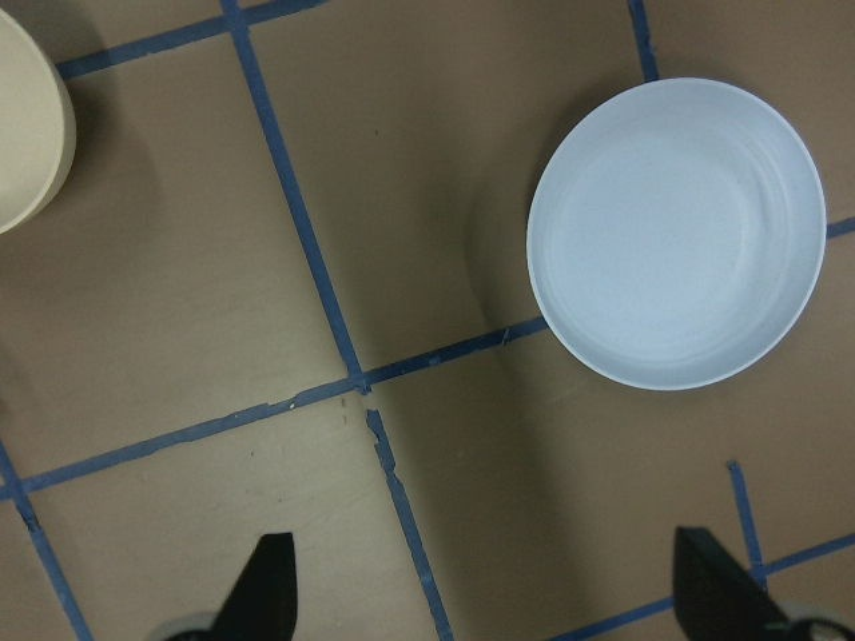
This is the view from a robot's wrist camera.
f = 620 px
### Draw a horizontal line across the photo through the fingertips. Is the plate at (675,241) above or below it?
above

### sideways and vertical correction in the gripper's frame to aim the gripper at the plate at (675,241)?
16 cm to the right, 9 cm up

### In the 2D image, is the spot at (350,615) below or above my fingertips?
below

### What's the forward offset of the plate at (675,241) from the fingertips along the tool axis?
28 cm

